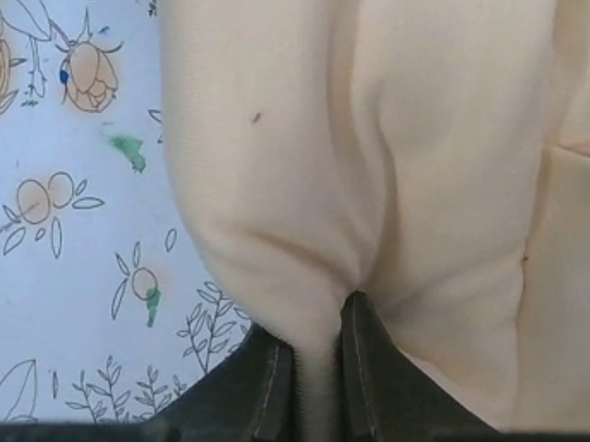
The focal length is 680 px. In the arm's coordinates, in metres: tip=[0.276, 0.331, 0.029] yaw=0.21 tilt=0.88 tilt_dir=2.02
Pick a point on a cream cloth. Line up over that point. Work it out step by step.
Cream cloth: at (467, 31)
Going straight down, the gripper lands at: (333, 303)
Error right in the image ≈ 0.032 m
Error up in the image ≈ 0.056 m
Image right, in the arm's axes = (cos(yaw), sin(yaw)) = (cos(0.21), sin(0.21)) = (0.978, 0.208)
Image up, in the arm's axes = (-sin(yaw), cos(yaw)) = (-0.208, 0.978)
Move = error right * image right + error up * image up = 0.032 * (0.978, 0.208) + 0.056 * (-0.208, 0.978) = (0.020, 0.061) m
Target = tip + move = (0.276, 0.331) + (0.020, 0.061) = (0.296, 0.392) m
Distance to move = sqrt(0.020^2 + 0.061^2) = 0.064 m
Lined up already (within 0.02 m)? 0.064 >= 0.02, so no
